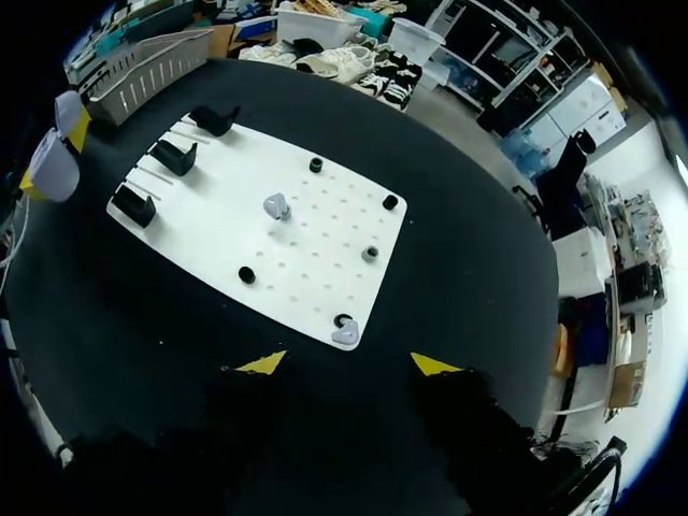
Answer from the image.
- Could you estimate how far pixel [326, 347] is from the camera (centimetres)? Answer in a sentence.
- The camera is separated from pixel [326, 347] by 17.3 cm.
- How far away does pixel [244, 104] sit from the point where this was shot (centimetres)? Answer in a sentence.
- The depth of pixel [244, 104] is 21.6 cm.
- From this vantage point, how far off is pixel [449, 344] (centimetres)? Answer in a sentence.
- From where the picture was taken, pixel [449, 344] is about 20.5 cm away.
- how much farther is pixel [533, 312] compared to pixel [363, 373]
In centimetres, please. Answer in a sentence.
- How much farther pixel [533, 312] is than pixel [363, 373] from the camera: 9.0 cm.
- Say how far pixel [363, 373] is from pixel [244, 104]. In centimetres, please. Answer in a sentence.
- Going straight from pixel [363, 373] to pixel [244, 104] covers 34.0 cm.
